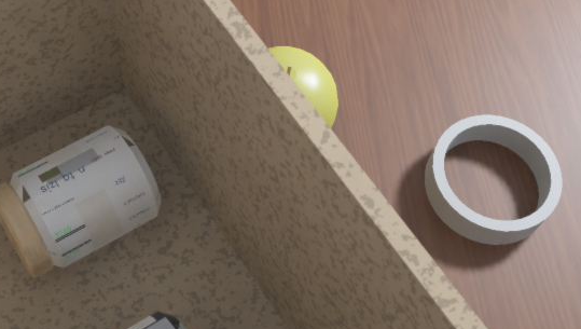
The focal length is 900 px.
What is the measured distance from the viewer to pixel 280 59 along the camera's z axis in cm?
60.6

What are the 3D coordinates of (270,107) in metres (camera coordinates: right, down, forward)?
(-0.010, -0.027, 0.430)

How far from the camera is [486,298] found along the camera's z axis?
62.0cm

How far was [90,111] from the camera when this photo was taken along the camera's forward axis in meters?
0.647

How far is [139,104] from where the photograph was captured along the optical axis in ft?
2.100

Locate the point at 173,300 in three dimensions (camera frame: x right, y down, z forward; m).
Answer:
(-0.078, 0.090, 0.589)

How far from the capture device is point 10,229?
0.532 m

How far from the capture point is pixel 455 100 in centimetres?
69.1

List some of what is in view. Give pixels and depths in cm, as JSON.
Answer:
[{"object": "jar", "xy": [77, 200], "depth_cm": 54.3}]

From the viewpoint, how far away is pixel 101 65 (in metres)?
0.616

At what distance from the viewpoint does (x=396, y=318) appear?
1.387ft

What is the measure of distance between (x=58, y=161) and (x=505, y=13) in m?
0.386
